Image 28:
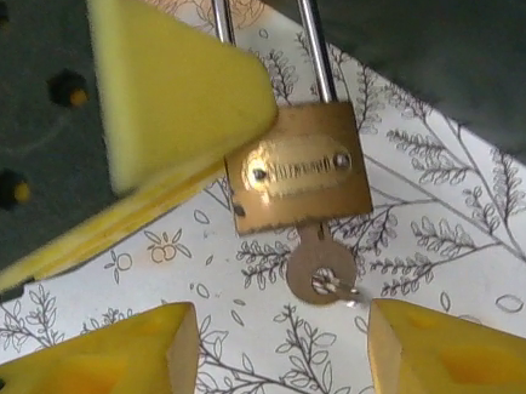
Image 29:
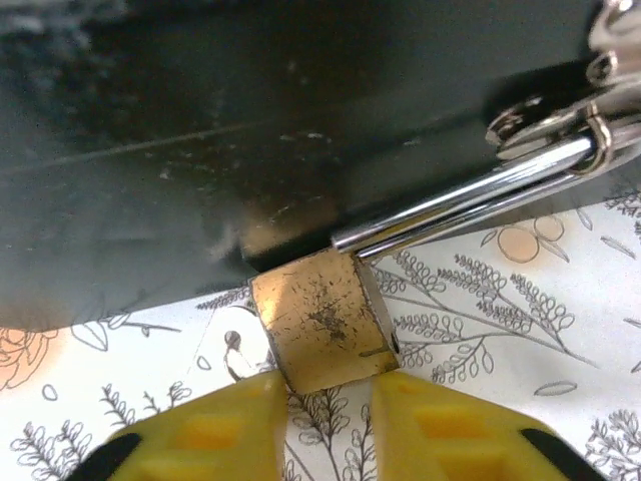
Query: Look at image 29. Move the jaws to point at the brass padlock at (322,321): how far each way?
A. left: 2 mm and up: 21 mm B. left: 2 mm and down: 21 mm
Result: A.
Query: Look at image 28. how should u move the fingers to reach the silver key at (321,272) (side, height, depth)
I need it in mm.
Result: right: 8 mm, up: 4 mm and forward: 10 mm
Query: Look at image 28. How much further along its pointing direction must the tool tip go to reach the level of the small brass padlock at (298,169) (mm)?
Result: 16 mm
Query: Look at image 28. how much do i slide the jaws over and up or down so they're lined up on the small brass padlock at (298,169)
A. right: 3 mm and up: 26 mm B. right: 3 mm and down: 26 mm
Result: A.
